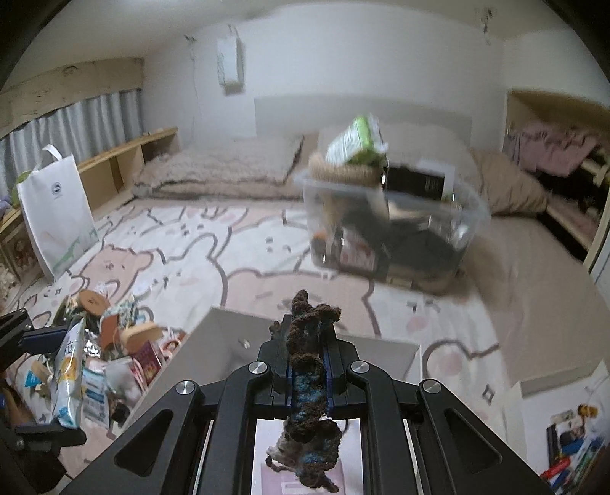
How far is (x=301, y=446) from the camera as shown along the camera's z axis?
7.7 cm

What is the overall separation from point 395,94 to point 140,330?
1.313m

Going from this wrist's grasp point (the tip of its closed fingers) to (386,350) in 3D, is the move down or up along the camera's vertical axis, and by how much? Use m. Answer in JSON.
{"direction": "down", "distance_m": 0.061}

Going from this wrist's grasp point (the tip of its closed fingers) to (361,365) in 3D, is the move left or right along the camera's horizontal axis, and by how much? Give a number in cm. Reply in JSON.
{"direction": "right", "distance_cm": 1.9}

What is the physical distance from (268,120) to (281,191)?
1.830ft

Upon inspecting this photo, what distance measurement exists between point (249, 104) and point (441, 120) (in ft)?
3.328

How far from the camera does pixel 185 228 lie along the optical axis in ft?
2.315

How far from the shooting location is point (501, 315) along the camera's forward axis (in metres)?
0.352

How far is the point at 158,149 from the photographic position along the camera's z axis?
1.220 meters

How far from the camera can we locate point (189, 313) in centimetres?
42.2

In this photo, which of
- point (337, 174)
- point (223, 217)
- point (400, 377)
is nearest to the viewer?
point (400, 377)

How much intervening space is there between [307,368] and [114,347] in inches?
16.96

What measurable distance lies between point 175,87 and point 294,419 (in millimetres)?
1673

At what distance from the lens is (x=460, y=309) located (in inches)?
15.24

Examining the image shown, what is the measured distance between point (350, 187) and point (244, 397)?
1.228 feet

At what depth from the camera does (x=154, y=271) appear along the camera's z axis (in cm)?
53.9

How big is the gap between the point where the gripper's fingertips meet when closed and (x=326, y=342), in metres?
0.037

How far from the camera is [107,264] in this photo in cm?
55.5

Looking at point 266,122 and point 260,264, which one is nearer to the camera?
point 260,264

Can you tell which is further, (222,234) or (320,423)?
(222,234)

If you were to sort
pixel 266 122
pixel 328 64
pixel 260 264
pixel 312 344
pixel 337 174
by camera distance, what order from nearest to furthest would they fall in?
pixel 312 344
pixel 337 174
pixel 260 264
pixel 328 64
pixel 266 122

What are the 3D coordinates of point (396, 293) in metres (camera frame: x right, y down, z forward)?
(0.180, 0.063, 0.449)

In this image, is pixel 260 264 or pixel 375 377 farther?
pixel 260 264

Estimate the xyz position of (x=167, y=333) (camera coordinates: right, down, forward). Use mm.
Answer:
(-266, 135, 375)

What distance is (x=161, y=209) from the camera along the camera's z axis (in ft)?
2.733

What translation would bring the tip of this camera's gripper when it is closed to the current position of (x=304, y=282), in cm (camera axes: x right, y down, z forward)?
(-0.6, 0.7, 36.6)

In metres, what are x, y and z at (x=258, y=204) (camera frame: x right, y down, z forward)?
(-0.174, -0.205, 0.807)
